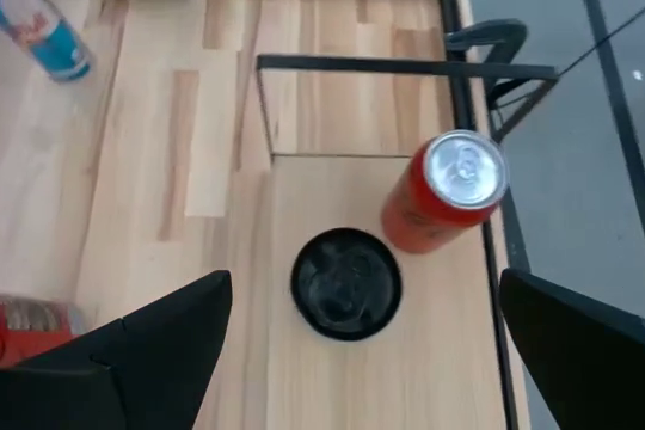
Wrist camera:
The gripper needs to line up with the red can near (444, 191); what side-to-side move does that take, in cm? A rough figure will do.
Answer:
right: 6 cm
By how much should the gripper move forward to bring its tips level with the red can near (444, 191), in cm? A rough figure will do.
Answer:
around 14 cm
